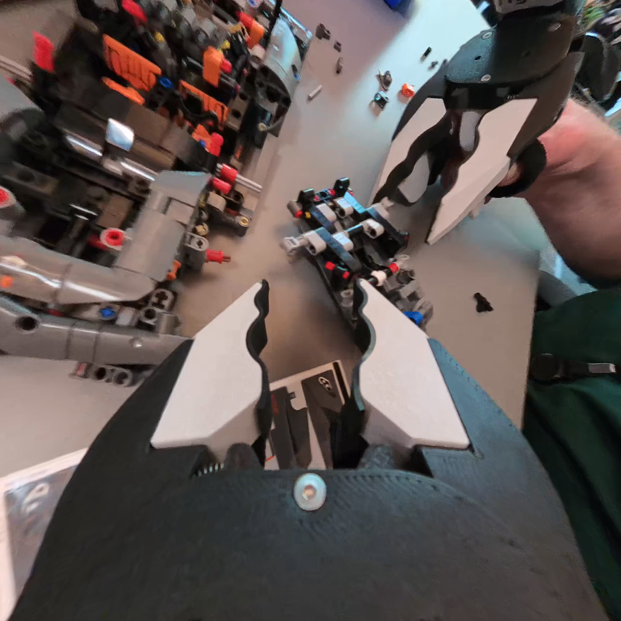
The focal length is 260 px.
- depth from camera for point (507, 262)
- about 30.6 centimeters
- depth from camera for point (390, 88)
- about 28.8 centimeters
- depth from camera for point (77, 212)
- about 9.9 centimeters
- depth from camera for point (549, 396)
- about 26.3 centimeters
